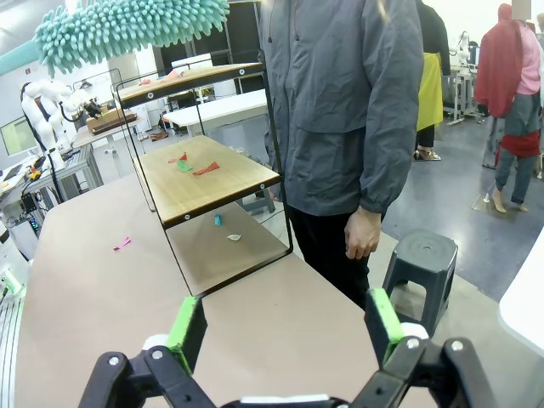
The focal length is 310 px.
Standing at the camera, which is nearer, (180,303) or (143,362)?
(143,362)

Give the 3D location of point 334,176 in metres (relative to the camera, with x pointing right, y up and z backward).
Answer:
(0.136, 0.076, -0.651)

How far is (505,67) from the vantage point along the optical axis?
4.364ft

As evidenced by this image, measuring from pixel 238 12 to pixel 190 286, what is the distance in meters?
7.216

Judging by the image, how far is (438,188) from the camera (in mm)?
2174

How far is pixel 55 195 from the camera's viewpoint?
2.170 metres

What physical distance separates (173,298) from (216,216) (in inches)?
10.72

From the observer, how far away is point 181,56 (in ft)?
19.558

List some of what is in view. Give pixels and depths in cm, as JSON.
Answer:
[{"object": "grey stool", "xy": [420, 260], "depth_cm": 107.1}]

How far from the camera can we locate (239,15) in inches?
236.60

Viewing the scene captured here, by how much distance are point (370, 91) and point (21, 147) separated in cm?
312.5

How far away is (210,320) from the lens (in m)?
0.459

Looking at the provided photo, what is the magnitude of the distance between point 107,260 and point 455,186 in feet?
7.904

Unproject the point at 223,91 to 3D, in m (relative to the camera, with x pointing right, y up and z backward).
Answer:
(-0.892, 2.236, -5.346)

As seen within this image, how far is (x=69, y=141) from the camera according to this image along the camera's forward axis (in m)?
2.359

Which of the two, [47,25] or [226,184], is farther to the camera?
[226,184]

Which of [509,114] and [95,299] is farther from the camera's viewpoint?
[509,114]

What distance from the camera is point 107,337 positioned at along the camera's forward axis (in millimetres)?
442
